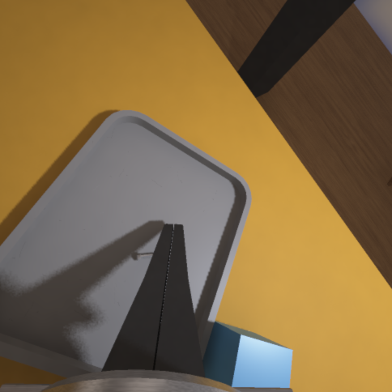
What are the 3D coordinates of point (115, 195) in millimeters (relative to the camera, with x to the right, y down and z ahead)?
(-58, -1, 155)

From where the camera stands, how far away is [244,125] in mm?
230

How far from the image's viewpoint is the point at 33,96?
155 mm

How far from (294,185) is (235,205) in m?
0.085

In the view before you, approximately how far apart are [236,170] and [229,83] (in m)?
0.106

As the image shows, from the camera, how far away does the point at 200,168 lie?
0.189 metres

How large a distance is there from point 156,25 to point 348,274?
12.99 inches

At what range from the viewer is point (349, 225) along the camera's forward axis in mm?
1640

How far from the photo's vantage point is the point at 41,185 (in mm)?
142

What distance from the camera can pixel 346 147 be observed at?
6.334 ft

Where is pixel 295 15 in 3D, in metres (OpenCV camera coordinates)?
(0.474, -0.862, 1.009)

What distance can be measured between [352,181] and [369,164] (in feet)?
1.320

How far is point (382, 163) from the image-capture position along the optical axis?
6.874 feet

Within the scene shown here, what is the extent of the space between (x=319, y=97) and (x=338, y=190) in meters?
0.929

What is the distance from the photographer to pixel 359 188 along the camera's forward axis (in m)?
1.826

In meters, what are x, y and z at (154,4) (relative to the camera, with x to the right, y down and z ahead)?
(-0.045, -0.208, 0.229)

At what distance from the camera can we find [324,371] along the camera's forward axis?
18.3cm

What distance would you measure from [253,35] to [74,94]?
88.89 inches
